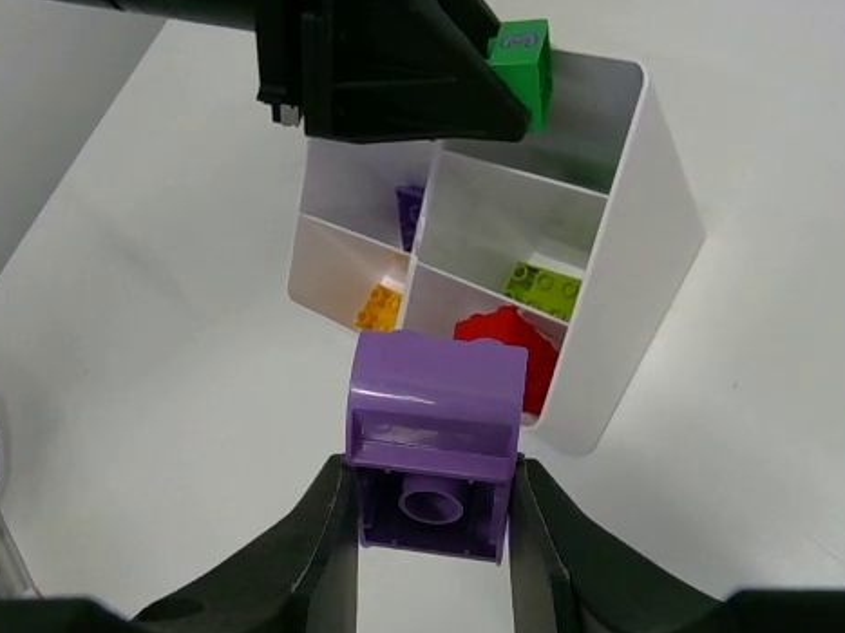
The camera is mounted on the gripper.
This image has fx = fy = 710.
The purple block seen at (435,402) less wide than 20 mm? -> No
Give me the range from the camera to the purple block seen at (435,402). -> Approximately 12.5 cm
